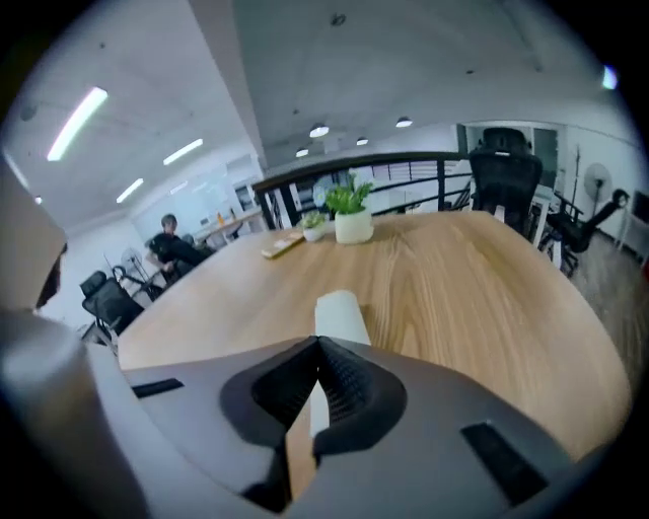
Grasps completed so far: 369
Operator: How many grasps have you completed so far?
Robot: 369 grasps
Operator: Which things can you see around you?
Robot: I can see a wooden table, two potted plants, a white object, black office chairs, a fan, a dark railing, ceiling lights and a seated person.
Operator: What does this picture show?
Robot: It shows a gripper over a wooden table with potted plants in an office, with chairs and a seated person in the background.
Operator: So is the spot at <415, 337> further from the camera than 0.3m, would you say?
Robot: No.
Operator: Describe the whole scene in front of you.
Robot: I'm looking over a light wooden table in a bright, white-walled office, with my gripper's dark fingertips in the foreground near a white object. Two green plants in white pots stand toward the far side of the table, next to a small flat object. Beyond it are black office chairs, a dark railing, a fan and a person in dark clothes sitting on the left.
